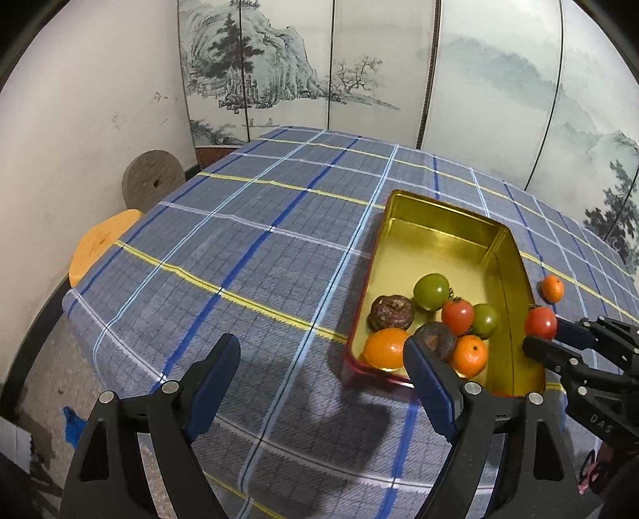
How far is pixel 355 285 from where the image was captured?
25.1 centimetres

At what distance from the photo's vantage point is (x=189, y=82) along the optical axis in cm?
105.1

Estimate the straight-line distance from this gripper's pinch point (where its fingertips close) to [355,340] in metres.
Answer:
0.085

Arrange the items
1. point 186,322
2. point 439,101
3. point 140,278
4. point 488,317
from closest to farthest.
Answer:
1. point 488,317
2. point 186,322
3. point 140,278
4. point 439,101

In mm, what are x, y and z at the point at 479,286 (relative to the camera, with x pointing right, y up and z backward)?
(193, -20, -252)

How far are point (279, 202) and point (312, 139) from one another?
30.9 cm

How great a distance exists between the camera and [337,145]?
1.761ft

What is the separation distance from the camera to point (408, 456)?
5.45 inches

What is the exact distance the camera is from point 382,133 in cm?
90.0

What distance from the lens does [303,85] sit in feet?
3.135

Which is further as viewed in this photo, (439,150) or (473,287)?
(439,150)

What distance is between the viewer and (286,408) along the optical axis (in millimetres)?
167

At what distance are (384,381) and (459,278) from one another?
18.0 cm

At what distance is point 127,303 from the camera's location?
0.220 metres

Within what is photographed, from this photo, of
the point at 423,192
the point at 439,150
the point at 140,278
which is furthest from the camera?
the point at 439,150

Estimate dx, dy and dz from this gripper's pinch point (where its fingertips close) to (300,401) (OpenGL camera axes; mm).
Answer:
(-15, -68, -40)

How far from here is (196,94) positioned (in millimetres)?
1119

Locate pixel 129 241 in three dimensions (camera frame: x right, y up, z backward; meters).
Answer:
(-0.291, 0.044, -0.291)

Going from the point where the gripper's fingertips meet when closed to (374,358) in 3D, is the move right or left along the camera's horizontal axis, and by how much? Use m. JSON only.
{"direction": "right", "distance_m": 0.041}

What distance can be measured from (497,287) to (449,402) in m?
0.261

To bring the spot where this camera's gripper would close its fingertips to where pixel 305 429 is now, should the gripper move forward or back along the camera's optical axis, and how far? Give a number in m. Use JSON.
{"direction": "forward", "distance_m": 0.025}

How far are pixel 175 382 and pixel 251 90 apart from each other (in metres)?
1.445

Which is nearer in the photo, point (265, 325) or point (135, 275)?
point (265, 325)

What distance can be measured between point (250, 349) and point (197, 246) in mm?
162

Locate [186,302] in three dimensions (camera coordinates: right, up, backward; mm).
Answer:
(-140, -34, -228)

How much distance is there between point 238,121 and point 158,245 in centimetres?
128.2
